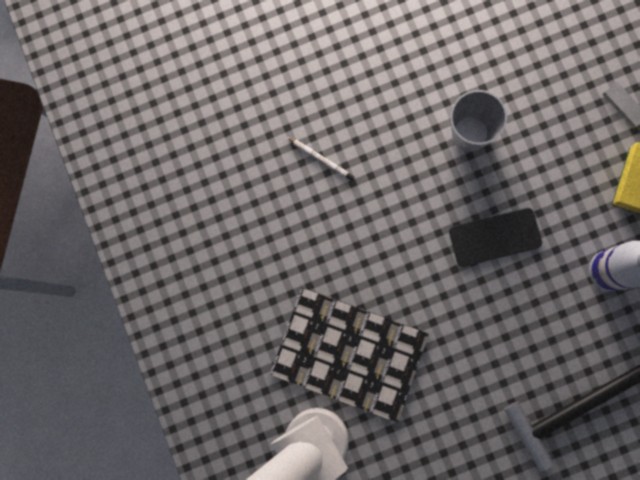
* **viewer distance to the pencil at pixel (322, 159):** 1.34 m.
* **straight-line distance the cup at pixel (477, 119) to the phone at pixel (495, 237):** 0.20 m.
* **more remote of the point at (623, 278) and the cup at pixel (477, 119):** The cup at pixel (477, 119).
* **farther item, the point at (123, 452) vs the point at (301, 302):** The point at (123, 452).
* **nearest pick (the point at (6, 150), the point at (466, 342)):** The point at (466, 342).
